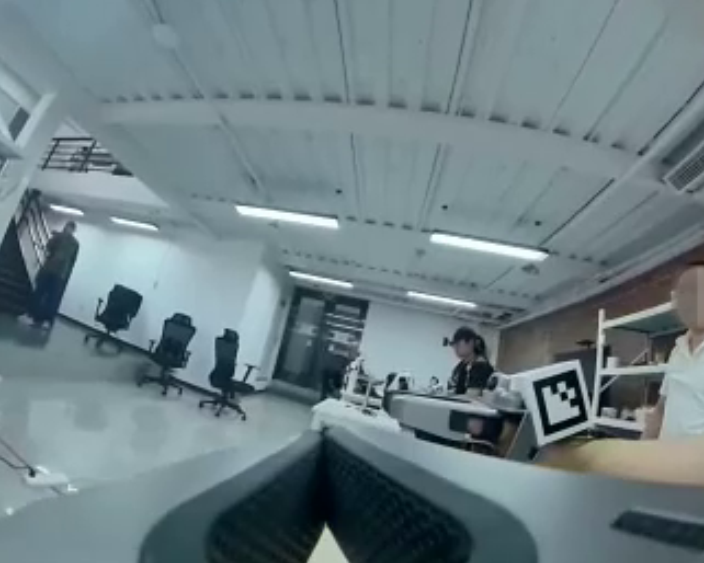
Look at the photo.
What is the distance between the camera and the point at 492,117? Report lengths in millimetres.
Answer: 2119 mm.
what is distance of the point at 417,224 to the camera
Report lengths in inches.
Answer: 158.1 in.
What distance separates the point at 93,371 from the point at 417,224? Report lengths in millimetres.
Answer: 4612 mm.
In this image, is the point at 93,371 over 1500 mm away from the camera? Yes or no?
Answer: Yes.
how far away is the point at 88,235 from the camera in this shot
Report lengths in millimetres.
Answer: 4446 mm.
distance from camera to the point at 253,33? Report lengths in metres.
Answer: 1.748 m.
